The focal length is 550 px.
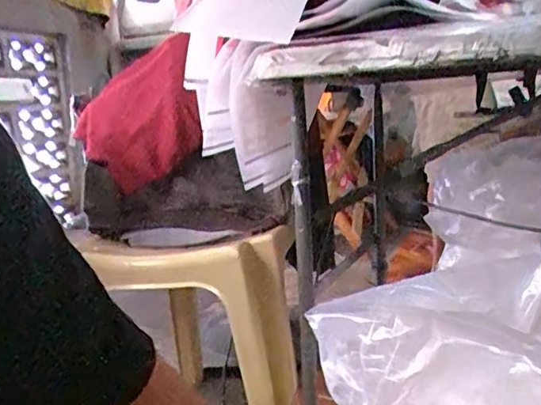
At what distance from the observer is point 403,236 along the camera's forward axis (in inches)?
106.68

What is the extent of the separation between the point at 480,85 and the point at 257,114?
69.4 centimetres

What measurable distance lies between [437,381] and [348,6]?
575mm

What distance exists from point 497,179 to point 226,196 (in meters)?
0.57

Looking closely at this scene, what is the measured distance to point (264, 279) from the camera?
3.245ft

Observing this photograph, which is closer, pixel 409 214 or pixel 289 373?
pixel 289 373

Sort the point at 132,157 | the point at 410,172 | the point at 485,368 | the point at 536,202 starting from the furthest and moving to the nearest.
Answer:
the point at 410,172
the point at 132,157
the point at 536,202
the point at 485,368

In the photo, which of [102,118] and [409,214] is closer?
[102,118]

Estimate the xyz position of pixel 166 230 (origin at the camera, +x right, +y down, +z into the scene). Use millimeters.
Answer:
(-208, 57, 1123)

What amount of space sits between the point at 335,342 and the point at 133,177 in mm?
693

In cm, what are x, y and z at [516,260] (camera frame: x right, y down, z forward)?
(38.4, 9.1, 84.0)

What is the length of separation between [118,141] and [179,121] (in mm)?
143

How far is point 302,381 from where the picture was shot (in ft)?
3.54

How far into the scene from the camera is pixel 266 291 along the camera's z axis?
0.99 metres

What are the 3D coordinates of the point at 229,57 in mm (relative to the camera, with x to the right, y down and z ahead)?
(-65, -230, 878)

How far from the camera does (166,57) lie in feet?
4.20

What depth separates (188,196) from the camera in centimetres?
122.7

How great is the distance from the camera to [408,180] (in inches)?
100.16

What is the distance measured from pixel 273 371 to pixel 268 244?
0.24 metres

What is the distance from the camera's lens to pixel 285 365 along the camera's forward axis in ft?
3.27

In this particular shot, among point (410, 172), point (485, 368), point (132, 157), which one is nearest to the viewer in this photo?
point (485, 368)

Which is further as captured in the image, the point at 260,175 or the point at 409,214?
the point at 409,214

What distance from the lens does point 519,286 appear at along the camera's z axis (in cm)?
80.3
